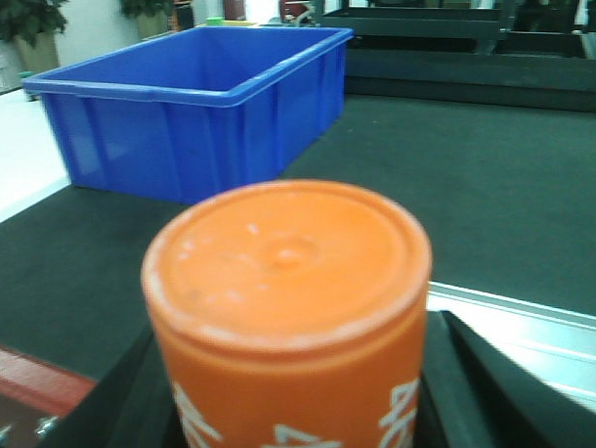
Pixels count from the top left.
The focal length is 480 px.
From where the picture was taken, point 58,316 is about 50 cm away.
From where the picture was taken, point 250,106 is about 62 cm away.
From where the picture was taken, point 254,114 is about 63 cm away.
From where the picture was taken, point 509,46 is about 173 cm away.
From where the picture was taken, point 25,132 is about 94 cm away.
